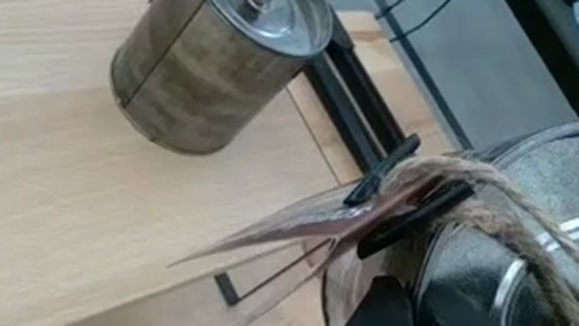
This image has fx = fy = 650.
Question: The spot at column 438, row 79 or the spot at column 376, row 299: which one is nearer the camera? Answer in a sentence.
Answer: The closer one is the spot at column 376, row 299.

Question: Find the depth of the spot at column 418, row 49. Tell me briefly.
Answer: Roughly 254 centimeters from the viewpoint.

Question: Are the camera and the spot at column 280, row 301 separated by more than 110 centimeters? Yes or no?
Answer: no

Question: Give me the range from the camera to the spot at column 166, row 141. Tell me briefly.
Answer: Around 33 centimeters.

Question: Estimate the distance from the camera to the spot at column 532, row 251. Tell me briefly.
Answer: 11 centimeters from the camera.

